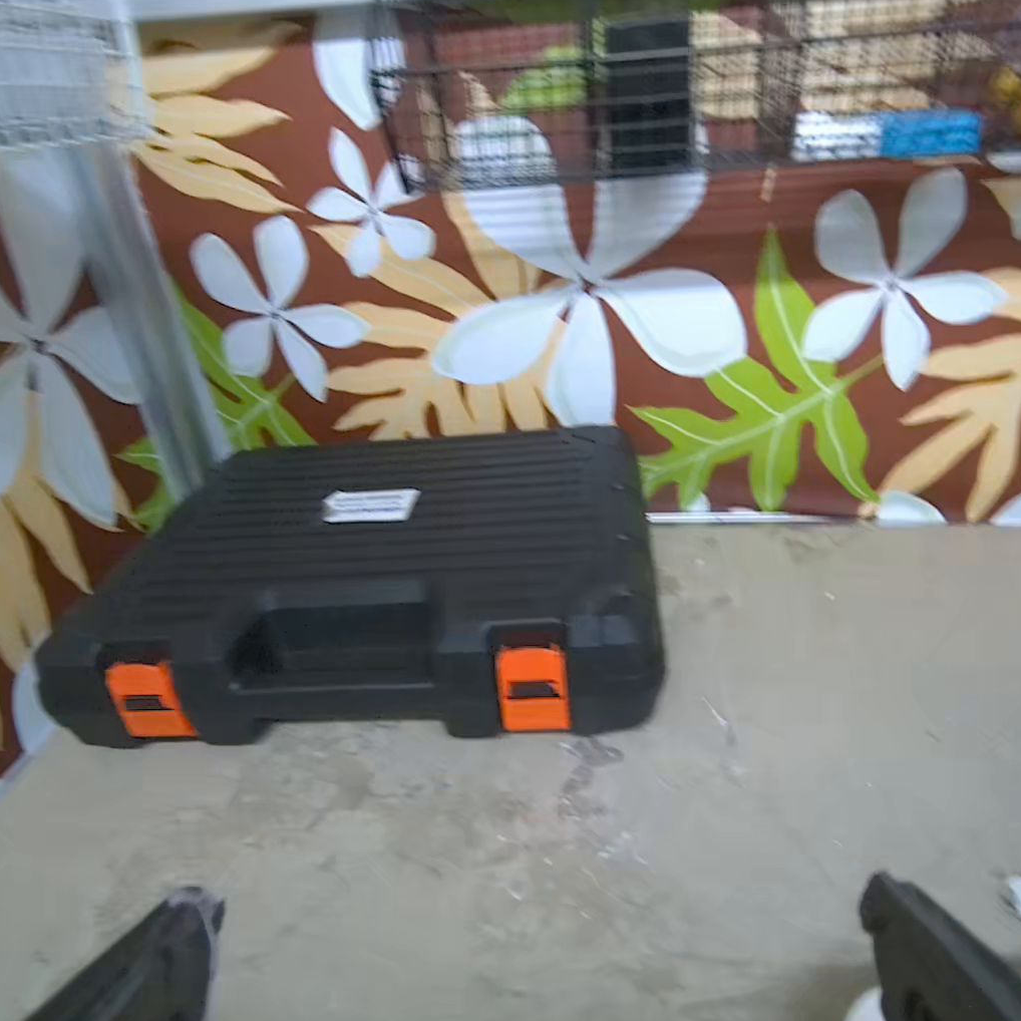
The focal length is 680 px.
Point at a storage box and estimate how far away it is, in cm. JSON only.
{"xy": [429, 580], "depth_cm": 40.2}
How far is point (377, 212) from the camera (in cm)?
52.3
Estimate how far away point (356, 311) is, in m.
0.57
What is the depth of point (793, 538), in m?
0.58
